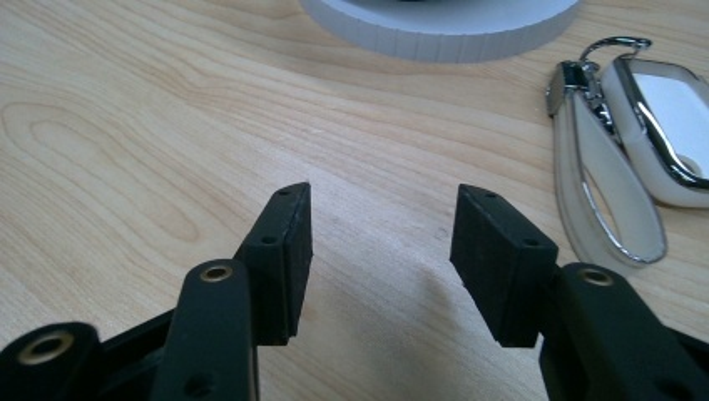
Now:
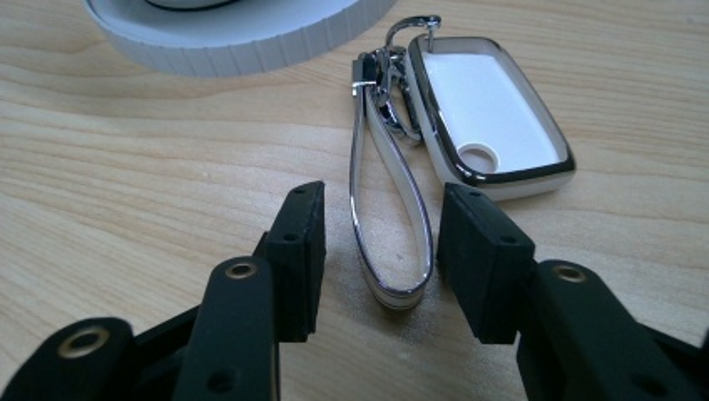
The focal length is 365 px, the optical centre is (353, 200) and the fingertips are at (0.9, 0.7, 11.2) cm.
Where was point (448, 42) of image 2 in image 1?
[645, 64]
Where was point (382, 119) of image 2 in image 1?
[596, 119]
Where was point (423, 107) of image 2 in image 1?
[632, 115]
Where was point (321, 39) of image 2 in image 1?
[515, 43]
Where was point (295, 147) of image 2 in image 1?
[495, 132]
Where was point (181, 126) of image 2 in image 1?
[387, 96]
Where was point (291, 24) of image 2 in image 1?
[496, 26]
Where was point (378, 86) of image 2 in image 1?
[588, 91]
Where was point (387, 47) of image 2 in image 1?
[583, 60]
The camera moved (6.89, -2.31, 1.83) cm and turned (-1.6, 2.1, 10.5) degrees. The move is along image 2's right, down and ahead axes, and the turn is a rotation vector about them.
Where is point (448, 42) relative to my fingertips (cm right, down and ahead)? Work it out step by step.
Match in image 1: (645, 64)
Lens distortion: small
With the camera's turn undone = (645, 64) rotated by (1.6, -2.1, -10.5) degrees = (597, 7)
Shift in x = 597 - 448 = 149 px
Pixels from centre = 597 - 353 = 244 px
Depth = (focal length × move right - pixels from centre × move ahead) / shift = (365 × 6.89 - 244 × 1.83) / 149 = (2514.85 - 446.52) / 149 = 2068.33 / 149 = 13.9 cm
Right of the camera = (x - centre x) × depth / focal length = (448 - 353) × 13.9 / 365 = 3.6 cm
Down from the camera = (y - centre y) × depth / focal length = (42 - 200) × 13.9 / 365 = -6.0 cm
Offset = (right, down, depth) - fingertips = (3.6, -6.0, 13.9) - (0.9, 0.7, 11.2) = (2.7, -6.7, 2.7) cm
Between the fingers? no
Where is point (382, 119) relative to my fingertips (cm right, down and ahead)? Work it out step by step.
Match in image 1: (596, 119)
Lens distortion: small
With the camera's turn undone = (596, 119) rotated by (1.6, -2.1, -10.5) degrees = (560, 69)
Shift in x = 560 - 382 = 178 px
Pixels from centre = 560 - 353 = 207 px
Depth = (focal length × move right - pixels from centre × move ahead) / shift = (365 × 6.89 - 207 × 1.83) / 178 = (2514.85 - 378.81) / 178 = 2136.04 / 178 = 12.0 cm
Right of the camera = (x - centre x) × depth / focal length = (382 - 353) × 12.0 / 365 = 1.0 cm
Down from the camera = (y - centre y) × depth / focal length = (119 - 200) × 12.0 / 365 = -2.7 cm
Offset = (right, down, depth) - fingertips = (1.0, -2.7, 12.0) - (0.9, 0.7, 11.2) = (0.1, -3.4, 0.8) cm
Between the fingers? no
